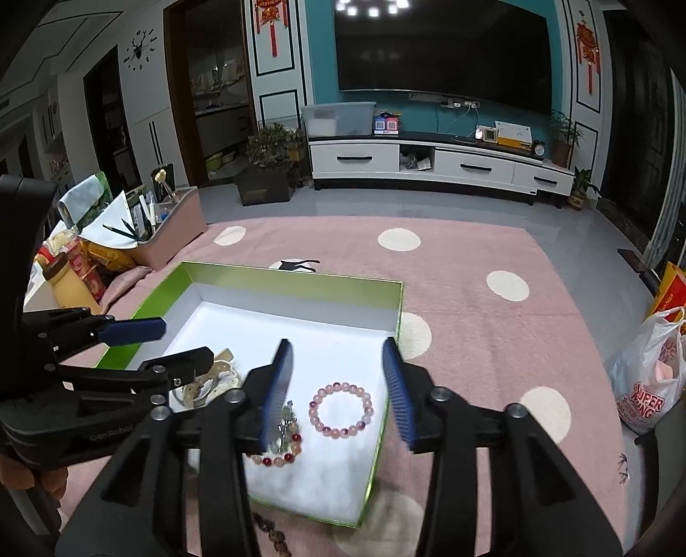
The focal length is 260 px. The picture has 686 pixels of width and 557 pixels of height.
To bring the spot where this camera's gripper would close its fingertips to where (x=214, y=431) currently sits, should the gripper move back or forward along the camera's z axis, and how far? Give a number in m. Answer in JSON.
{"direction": "back", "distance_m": 0.070}

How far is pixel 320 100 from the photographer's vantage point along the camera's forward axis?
5.437 ft

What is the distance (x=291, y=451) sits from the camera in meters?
0.184

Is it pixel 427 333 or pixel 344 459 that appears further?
pixel 427 333

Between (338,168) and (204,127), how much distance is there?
6.541 ft

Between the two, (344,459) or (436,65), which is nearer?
(344,459)

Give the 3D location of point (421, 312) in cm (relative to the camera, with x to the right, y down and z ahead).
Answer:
(9.8, 4.2, 30.5)

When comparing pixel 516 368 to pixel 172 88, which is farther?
pixel 172 88

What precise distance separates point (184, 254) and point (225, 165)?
3.099 metres

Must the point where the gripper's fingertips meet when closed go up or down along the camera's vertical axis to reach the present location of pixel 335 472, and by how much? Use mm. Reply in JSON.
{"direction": "down", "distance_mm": 121}

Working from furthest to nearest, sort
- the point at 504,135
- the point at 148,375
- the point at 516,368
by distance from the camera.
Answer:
the point at 504,135, the point at 516,368, the point at 148,375

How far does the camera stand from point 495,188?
1.560m

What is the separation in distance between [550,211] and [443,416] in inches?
87.21

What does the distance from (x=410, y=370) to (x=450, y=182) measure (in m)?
1.813

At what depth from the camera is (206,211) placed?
178.9cm

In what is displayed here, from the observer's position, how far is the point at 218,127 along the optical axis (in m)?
2.670

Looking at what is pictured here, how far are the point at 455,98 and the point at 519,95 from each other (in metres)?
0.531

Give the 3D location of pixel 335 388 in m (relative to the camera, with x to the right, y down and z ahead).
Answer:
(-0.003, 0.103, 0.233)

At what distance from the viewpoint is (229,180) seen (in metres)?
2.346

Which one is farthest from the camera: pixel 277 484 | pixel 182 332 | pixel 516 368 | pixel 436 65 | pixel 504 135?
pixel 504 135

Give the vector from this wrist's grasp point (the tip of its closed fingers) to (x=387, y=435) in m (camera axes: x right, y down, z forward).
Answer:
(0.040, 0.099, 0.067)

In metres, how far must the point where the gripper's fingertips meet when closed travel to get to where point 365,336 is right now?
0.158

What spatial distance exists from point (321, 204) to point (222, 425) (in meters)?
1.668

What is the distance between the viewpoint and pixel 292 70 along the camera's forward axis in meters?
1.500

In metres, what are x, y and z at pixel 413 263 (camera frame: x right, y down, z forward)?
(0.110, -0.022, 0.383)

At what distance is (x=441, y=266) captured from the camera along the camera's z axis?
371 mm

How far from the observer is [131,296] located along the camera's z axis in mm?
367
